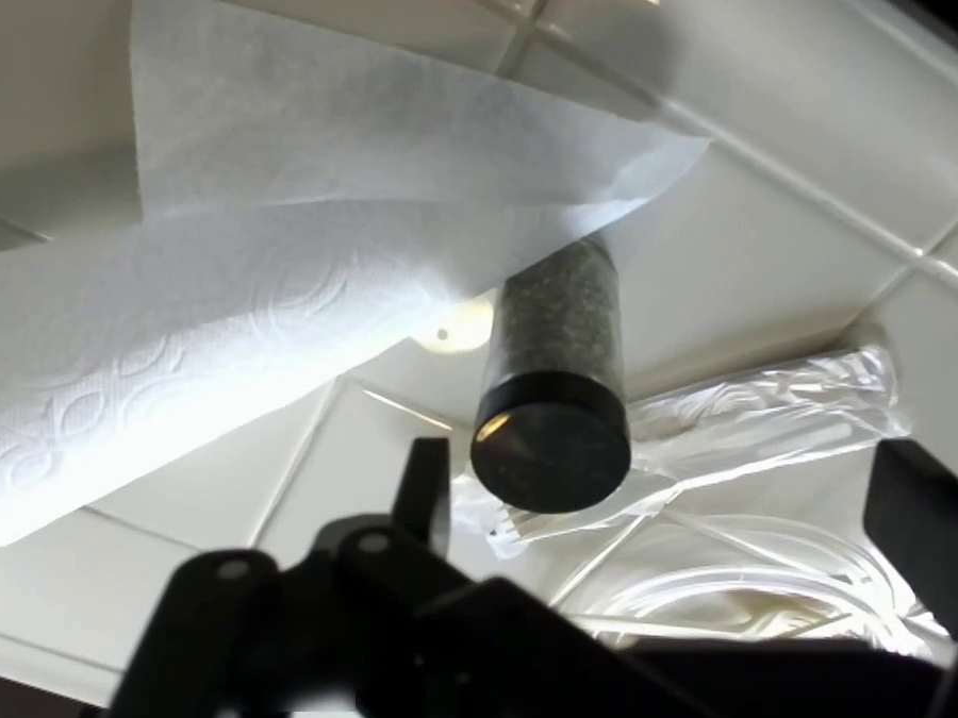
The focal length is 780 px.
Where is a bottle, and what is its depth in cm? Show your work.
Position in the image: (561, 339)
Edge pixels: (485, 381), (622, 371)
Size in the image = √((622 - 485)² + (381 - 371)²) = 137 px
Actual size ≈ 3.9 cm
Depth = focal length · actual size / size in the image = 780 · 3.9 / 137 = 22.2 cm
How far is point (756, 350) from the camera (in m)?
0.297
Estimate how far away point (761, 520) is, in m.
0.354
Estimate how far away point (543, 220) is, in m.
0.225
